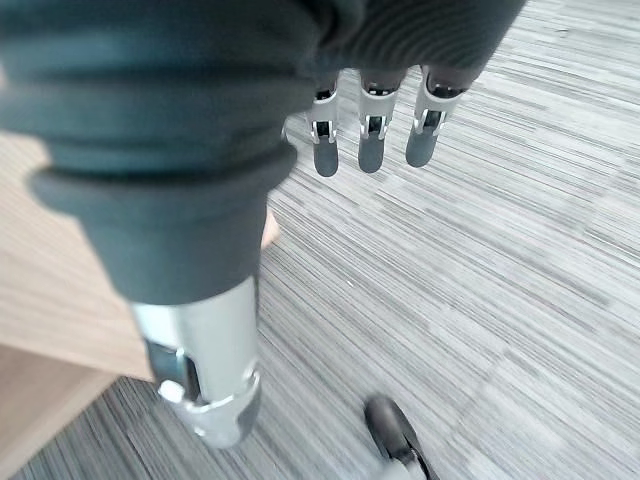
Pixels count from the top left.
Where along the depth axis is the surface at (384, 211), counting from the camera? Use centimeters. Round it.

Maybe 74 centimeters.

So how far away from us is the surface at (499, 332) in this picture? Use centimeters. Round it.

Estimated at 56 centimeters.

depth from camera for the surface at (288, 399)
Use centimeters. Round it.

Its depth is about 59 centimeters.

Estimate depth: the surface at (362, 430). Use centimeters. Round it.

Looks like 54 centimeters.

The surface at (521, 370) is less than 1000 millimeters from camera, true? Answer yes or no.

yes

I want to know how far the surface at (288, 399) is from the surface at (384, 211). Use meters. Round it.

0.46 meters or so.

